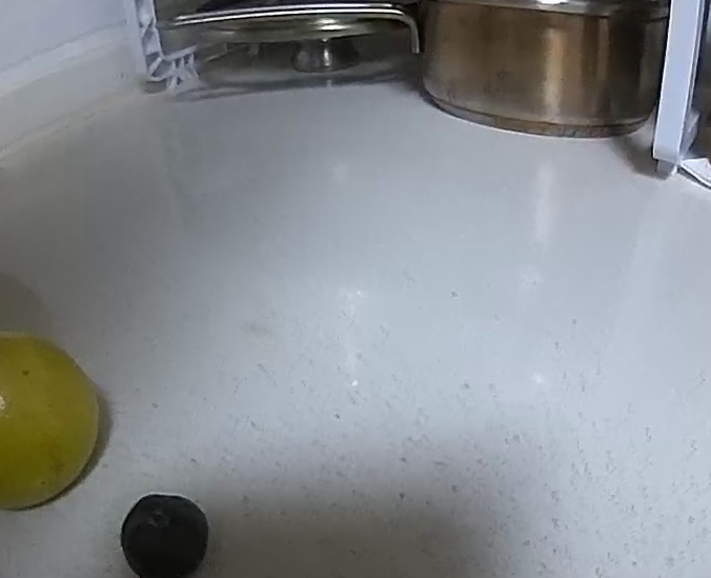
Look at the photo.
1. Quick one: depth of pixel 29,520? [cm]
About 15.7 centimeters.
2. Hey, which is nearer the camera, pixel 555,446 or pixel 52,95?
Pixel 555,446.
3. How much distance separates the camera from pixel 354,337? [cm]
About 21.3 centimeters.
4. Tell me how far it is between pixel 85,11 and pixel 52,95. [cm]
About 8.2 centimeters.
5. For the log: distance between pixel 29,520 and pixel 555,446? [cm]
About 14.9 centimeters.
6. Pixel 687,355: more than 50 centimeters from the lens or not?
No.
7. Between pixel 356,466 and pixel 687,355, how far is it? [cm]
About 12.0 centimeters.
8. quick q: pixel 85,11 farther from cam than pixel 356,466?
Yes.
